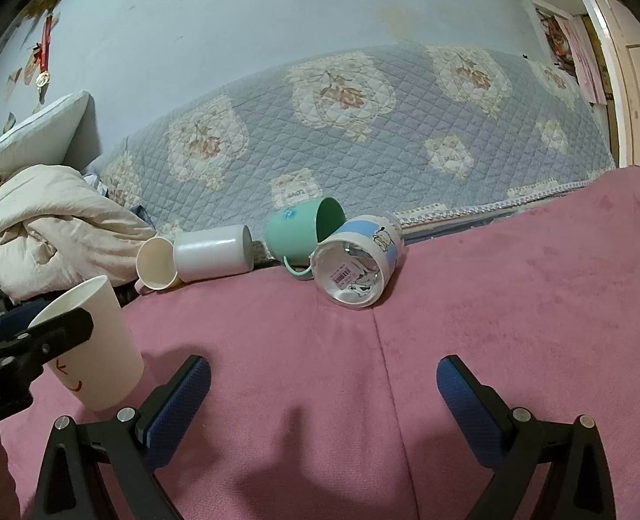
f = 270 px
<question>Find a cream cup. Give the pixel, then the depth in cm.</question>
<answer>(x=156, y=263), 37.1 cm</answer>
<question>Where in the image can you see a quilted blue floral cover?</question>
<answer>(x=347, y=131)</answer>
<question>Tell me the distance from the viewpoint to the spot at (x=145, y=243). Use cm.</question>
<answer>36.0 cm</answer>
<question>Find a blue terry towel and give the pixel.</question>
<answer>no blue terry towel in this image</answer>
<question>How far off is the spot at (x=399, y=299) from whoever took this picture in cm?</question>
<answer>26.2 cm</answer>
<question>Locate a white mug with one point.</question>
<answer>(x=213, y=253)</answer>
